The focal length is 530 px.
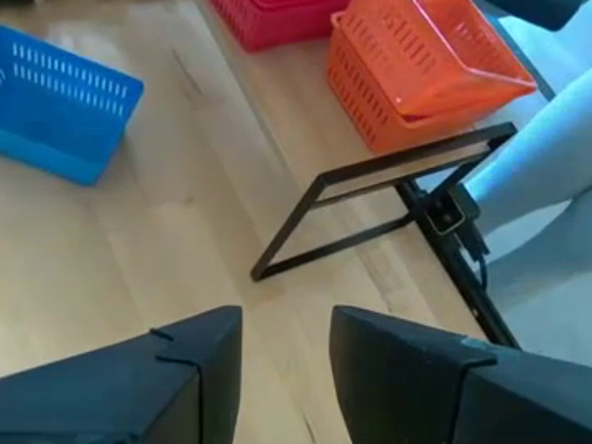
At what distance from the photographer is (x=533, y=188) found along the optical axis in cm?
91.1

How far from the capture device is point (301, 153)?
0.43m

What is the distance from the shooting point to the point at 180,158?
0.57 metres

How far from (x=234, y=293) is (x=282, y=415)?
12.2 centimetres

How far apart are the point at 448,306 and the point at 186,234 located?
29.2 centimetres

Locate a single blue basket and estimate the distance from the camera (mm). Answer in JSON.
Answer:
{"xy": [38, 99], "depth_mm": 535}

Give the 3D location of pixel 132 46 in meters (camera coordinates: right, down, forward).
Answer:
(-0.195, -0.207, 0.620)

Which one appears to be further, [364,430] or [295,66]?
[295,66]

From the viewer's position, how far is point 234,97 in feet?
2.08

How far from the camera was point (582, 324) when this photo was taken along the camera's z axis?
1556mm

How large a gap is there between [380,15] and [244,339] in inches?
11.77

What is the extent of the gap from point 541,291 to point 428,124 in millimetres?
765

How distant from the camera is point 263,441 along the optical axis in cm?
45.7

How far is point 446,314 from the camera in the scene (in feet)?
1.92

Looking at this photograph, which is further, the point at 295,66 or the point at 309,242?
the point at 309,242

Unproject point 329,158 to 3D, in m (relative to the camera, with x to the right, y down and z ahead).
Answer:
(0.025, -0.050, 0.435)

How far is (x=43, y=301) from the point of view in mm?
446

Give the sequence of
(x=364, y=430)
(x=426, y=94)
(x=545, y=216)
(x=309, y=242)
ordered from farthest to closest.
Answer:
(x=545, y=216)
(x=309, y=242)
(x=426, y=94)
(x=364, y=430)
